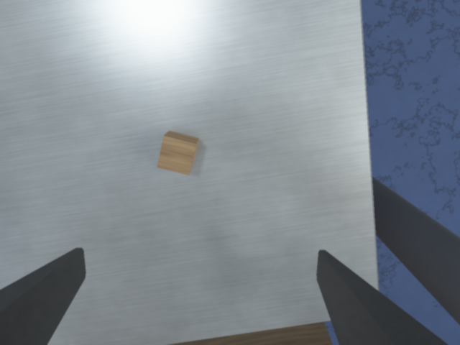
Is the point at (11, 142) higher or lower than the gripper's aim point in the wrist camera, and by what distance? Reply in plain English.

0.8in up in the wrist view.

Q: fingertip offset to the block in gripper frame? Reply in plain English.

Go 1.2in to the left, 0.6in up and 5.7in forward.

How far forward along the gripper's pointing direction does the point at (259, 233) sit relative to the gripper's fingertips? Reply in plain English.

The point at (259, 233) is 6.8in ahead.

